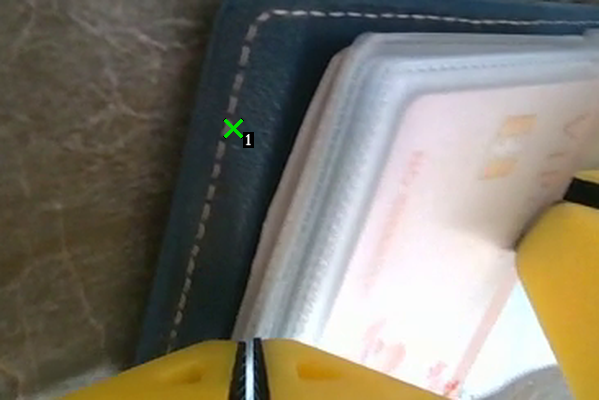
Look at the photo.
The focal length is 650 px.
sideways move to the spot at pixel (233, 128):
0.2 cm left
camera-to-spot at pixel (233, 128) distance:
7.7 cm
